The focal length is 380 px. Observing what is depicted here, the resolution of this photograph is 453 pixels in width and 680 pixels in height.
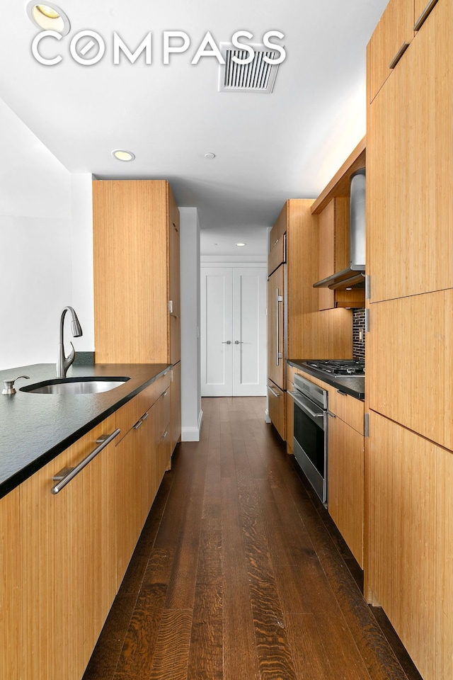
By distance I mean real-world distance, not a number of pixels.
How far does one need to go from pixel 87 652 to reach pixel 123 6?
2.29 m

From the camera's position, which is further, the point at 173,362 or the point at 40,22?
the point at 173,362

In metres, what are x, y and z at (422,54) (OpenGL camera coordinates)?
(0.61, 0.88, -1.17)

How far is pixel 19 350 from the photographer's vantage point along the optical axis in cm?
289

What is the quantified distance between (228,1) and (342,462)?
83.3 inches

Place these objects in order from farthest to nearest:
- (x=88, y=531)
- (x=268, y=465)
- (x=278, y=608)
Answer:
(x=268, y=465) > (x=278, y=608) > (x=88, y=531)

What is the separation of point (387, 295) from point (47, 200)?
2.74 metres

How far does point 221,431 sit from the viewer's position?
441 centimetres

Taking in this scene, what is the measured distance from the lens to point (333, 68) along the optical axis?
189 centimetres

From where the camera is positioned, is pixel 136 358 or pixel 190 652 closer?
pixel 190 652

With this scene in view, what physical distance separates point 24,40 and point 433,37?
1.65 m

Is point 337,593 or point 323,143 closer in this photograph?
point 337,593

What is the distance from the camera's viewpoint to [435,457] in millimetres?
1104

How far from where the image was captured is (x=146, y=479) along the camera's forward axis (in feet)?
6.96

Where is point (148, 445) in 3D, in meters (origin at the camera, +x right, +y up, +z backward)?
(-0.45, -0.61, -2.21)

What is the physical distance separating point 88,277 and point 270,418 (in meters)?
2.70

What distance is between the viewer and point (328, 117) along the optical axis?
233 centimetres

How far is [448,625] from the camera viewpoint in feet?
3.35

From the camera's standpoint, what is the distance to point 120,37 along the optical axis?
1.68 metres

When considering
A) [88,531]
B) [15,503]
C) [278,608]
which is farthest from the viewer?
[278,608]

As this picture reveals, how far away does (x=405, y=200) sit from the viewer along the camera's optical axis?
4.25 feet

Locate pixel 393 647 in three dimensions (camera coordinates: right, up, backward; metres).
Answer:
(0.60, -1.11, -1.37)

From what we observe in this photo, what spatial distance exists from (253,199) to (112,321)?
6.16 feet
